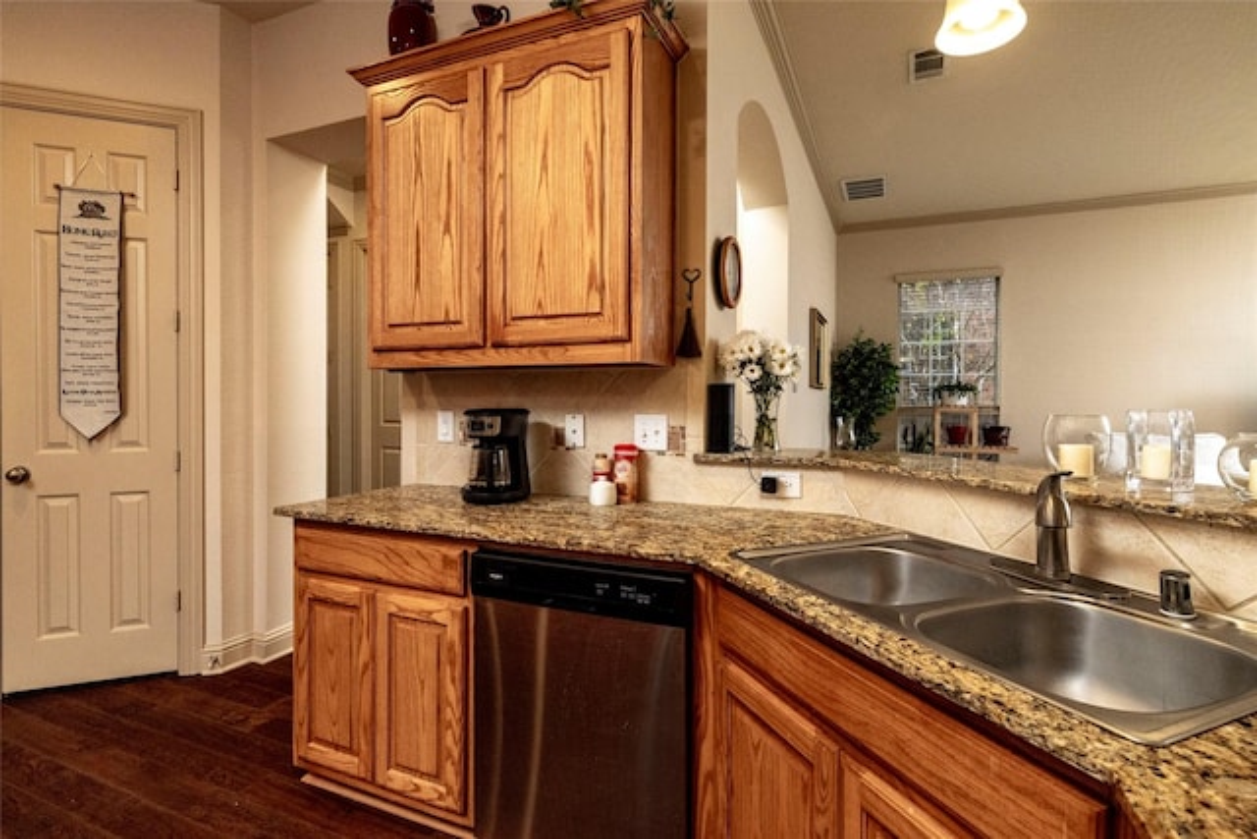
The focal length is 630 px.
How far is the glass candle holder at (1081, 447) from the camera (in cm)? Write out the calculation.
Edge pixels: (1042, 443), (1111, 443)
True span: about 15.3 cm
Span in the image = 1111 - 1042 = 69 px
Distance = focal length * true span / span in the image = 630 * 15.3 / 69 = 139.7 cm
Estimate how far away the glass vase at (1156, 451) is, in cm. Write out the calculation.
Edge pixels: (1170, 410), (1170, 503)
True span: about 18.6 cm
Span in the image = 503 - 410 = 93 px
Distance = focal length * true span / span in the image = 630 * 18.6 / 93 = 126.0 cm
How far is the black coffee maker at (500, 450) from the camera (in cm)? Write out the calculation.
Edge pixels: (496, 408), (496, 503)
True span: about 31.5 cm
Span in the image = 503 - 408 = 95 px
Distance = focal length * true span / span in the image = 630 * 31.5 / 95 = 208.9 cm
